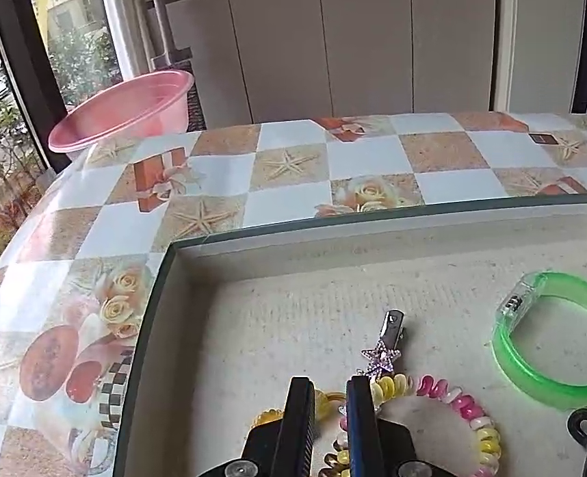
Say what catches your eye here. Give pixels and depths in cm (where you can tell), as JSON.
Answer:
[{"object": "shallow white tray", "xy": [260, 286], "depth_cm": 24.0}, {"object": "green bangle", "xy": [568, 344]}, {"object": "pink-and-yellow spiral tie", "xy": [475, 423]}, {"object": "checked starfish-and-flower cloth", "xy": [397, 156], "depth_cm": 33.3}, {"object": "star hair clip", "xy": [386, 347], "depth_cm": 18.1}, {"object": "pink basin", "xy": [123, 111], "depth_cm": 108.9}]

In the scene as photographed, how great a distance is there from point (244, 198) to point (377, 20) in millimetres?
1179

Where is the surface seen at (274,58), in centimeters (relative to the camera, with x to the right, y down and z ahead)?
(-7.3, -61.0, 134.2)

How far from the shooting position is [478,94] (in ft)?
4.48

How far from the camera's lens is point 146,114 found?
0.83m

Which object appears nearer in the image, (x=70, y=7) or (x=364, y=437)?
(x=364, y=437)

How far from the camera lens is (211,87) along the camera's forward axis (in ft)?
4.64

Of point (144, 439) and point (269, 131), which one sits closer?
point (144, 439)

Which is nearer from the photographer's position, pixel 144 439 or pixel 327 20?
pixel 144 439

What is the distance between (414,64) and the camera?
1.32 m

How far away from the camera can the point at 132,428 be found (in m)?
0.15

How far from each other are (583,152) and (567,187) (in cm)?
7.4

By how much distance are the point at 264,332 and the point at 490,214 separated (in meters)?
0.14

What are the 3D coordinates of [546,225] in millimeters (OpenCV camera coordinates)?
(152, -11, 222)

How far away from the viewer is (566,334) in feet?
0.58

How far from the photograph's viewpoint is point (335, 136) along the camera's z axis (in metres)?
0.38

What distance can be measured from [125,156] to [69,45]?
1021 mm

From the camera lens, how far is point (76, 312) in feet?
0.79
